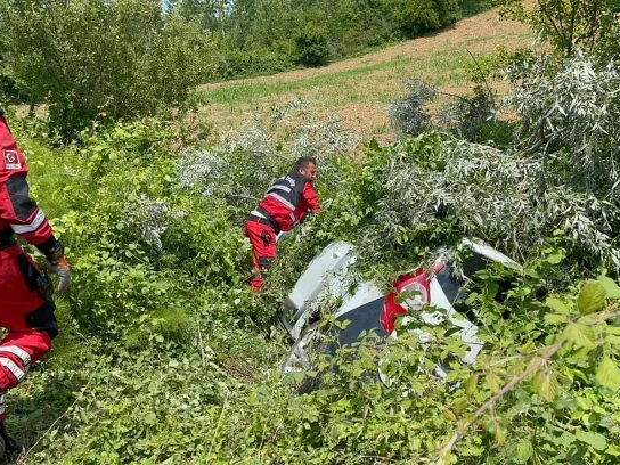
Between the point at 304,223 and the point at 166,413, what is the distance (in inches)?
95.6

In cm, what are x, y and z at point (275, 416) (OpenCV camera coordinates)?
(-17, 93, 331)

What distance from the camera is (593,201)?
432 cm

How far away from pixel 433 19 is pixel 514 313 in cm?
4950

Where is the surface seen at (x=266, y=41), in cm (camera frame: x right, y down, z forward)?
(-361, -1577, 5411)

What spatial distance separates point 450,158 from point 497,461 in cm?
288

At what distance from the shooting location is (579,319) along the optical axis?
4.84 feet

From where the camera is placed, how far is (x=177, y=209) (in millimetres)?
5458

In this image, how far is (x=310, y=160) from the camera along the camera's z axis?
6461mm

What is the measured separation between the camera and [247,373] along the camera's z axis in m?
4.61

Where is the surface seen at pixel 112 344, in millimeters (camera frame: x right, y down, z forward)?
(-1326, 754, 4439)

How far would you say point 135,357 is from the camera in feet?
14.3

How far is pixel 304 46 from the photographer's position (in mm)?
48077

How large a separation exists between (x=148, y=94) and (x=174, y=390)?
7.75 meters

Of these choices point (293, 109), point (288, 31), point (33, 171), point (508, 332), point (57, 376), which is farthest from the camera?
point (288, 31)

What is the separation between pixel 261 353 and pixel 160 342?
2.63 feet

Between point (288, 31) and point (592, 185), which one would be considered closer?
point (592, 185)

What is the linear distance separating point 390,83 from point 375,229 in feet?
83.9

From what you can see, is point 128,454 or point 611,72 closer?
point 128,454

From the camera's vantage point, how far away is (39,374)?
4.25m

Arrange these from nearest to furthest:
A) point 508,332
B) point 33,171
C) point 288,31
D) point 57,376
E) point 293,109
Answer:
point 508,332
point 57,376
point 33,171
point 293,109
point 288,31

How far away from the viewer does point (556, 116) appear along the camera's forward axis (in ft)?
15.5

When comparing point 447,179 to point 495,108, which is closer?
point 447,179
